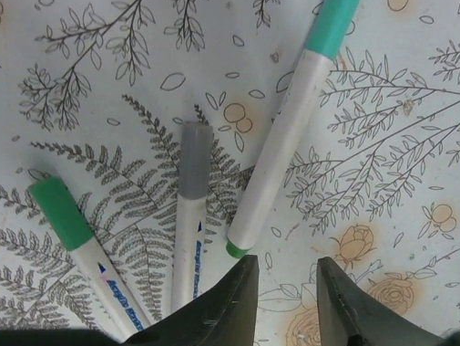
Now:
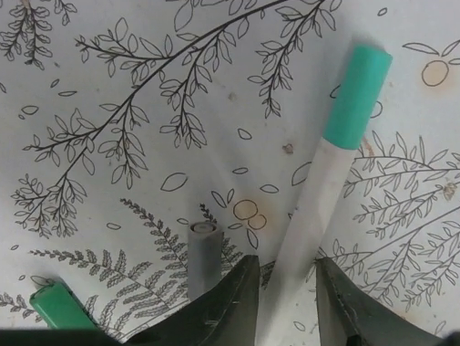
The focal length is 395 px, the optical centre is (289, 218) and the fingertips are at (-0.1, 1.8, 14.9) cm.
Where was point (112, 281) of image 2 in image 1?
[106, 178]
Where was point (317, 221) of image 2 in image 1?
[297, 129]
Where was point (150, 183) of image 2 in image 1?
[151, 81]
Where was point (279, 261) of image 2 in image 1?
[258, 165]
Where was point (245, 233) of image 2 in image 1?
[233, 135]
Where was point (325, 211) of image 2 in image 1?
[304, 119]
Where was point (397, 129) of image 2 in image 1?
[366, 47]
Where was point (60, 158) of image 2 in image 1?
[70, 51]
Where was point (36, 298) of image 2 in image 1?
[31, 193]
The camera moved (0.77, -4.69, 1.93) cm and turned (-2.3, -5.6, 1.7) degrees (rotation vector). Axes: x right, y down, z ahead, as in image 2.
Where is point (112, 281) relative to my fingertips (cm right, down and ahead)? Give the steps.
Match in image 1: (106, 178)
Lens distortion: small
Without the rotation = (106, 178) rotated by (2.3, 5.6, -1.7) degrees = (149, 168)
Shift in y = 168 − 281 = -113 px
Pixels from centre = 168 − 218 = -50 px
Depth = (focal length × move down − pixels from centre × move ahead) / shift = (395 × (-4.69) − (-50) × 1.93) / (-113) = (-1852.55 − (-96.5)) / (-113) = -1756.05 / (-113) = 15.5 cm
Right of the camera = (x − centre x) × depth / focal length = (112 − 289) × 15.5 / 395 = -6.9 cm
Down from the camera = (y − centre y) × depth / focal length = (281 − 218) × 15.5 / 395 = 2.5 cm
From the fingertips = (right, down, depth) − fingertips = (-6.9, 2.5, 15.5) − (-0.1, 1.8, 14.9) = (-6.8, 0.7, 0.6) cm
Between the fingers? no
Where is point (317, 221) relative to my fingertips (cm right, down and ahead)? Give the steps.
Match in image 1: (297, 129)
Lens distortion: small
Without the rotation = (297, 129) rotated by (2.3, 5.6, -1.7) degrees = (333, 111)
Shift in y = 111 − 221 = -110 px
Pixels from centre = 111 − 218 = -107 px
Depth = (focal length × move down − pixels from centre × move ahead) / shift = (395 × (-4.69) − (-107) × 1.93) / (-110) = (-1852.55 − (-206.51)) / (-110) = -1646.04 / (-110) = 15.0 cm
Right of the camera = (x − centre x) × depth / focal length = (317 − 289) × 15.0 / 395 = 1.1 cm
Down from the camera = (y − centre y) × depth / focal length = (221 − 218) × 15.0 / 395 = 0.1 cm
From the fingertips = (right, down, depth) − fingertips = (1.1, 0.1, 15.0) − (-0.1, 1.8, 14.9) = (1.2, -1.7, 0.1) cm
Between the fingers? maybe
